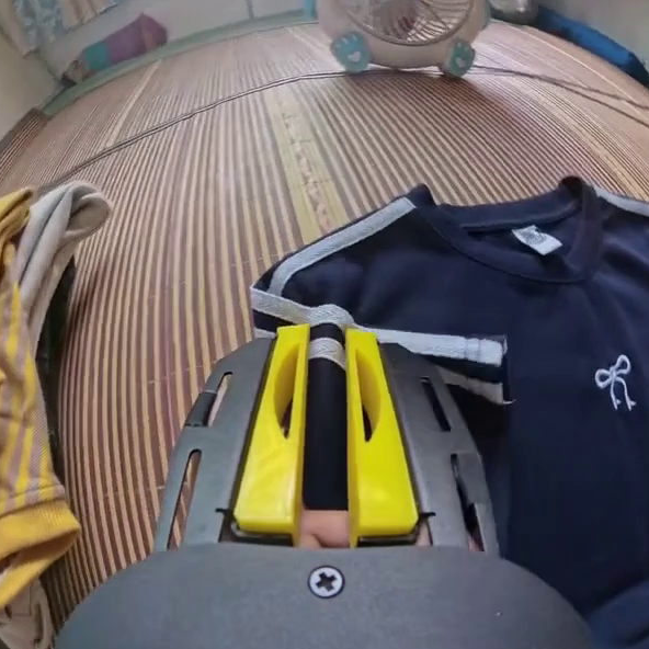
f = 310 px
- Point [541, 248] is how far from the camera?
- 8.9 in
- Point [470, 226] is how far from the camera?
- 9.9 in
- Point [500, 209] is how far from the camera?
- 10.3 in
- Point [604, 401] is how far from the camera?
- 7.1 in
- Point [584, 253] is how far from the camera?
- 9.1 in
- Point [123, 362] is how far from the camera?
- 9.0 in
